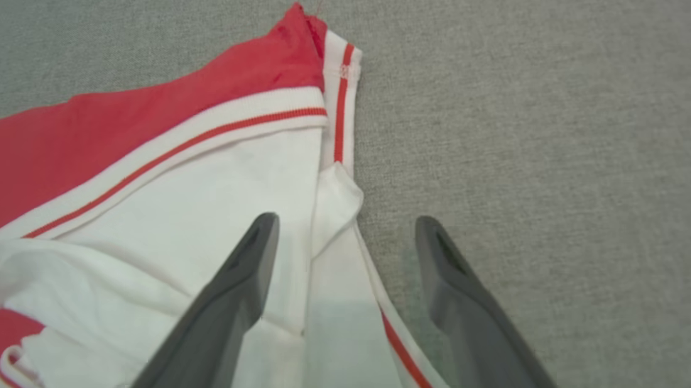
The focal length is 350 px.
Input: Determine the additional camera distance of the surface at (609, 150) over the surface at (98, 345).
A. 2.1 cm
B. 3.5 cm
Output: A. 2.1 cm
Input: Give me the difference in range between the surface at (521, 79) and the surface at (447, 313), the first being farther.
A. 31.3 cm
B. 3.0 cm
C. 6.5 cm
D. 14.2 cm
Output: C. 6.5 cm
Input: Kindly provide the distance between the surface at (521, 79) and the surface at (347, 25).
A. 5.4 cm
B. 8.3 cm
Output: B. 8.3 cm
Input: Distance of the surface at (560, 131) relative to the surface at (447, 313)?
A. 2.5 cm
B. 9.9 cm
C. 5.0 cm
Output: B. 9.9 cm
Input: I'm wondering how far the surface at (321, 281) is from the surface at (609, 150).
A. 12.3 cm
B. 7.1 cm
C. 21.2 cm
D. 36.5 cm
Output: A. 12.3 cm
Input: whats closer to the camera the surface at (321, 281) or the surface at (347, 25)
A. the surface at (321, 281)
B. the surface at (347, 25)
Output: A. the surface at (321, 281)
